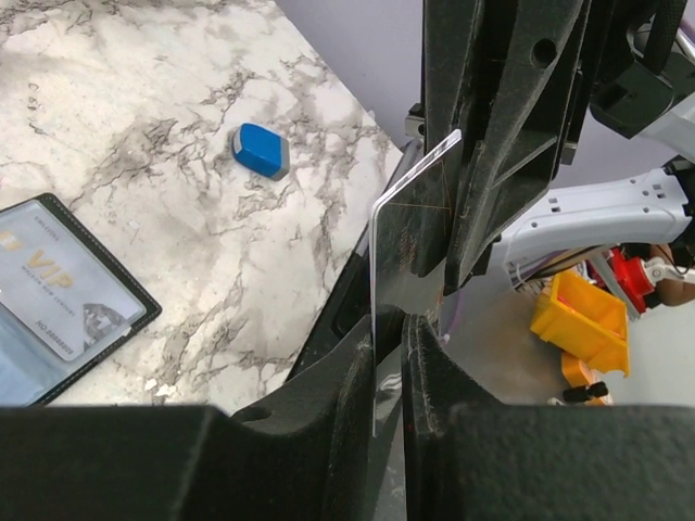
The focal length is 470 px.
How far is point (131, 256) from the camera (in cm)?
32.9
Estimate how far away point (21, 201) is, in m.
0.29
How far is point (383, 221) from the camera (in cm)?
11.0
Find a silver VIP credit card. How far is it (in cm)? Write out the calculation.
Position in the image: (23, 255)
Edge pixels: (12, 312), (77, 240)
Size in the image = √((77 - 12)² + (312 - 240)²) = 97 px
Actual size ≈ 5.7 cm
Depth = focal length · actual size / size in the image = 470 · 5.7 / 97 = 27.6 cm
